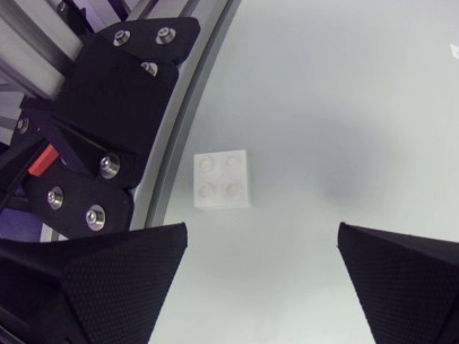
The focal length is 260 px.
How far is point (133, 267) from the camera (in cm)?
6.3
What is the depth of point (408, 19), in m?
0.197
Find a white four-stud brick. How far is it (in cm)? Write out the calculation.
Position in the image: (222, 179)
Edge pixels: (218, 152), (222, 209)
Size in pixels = √((222 - 218)² + (209 - 152)²) = 57 px
Actual size ≈ 3.3 cm
Distance = focal length × actual size / size in pixels = 260 × 3.3 / 57 = 15.1 cm
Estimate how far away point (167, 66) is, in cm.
13.8
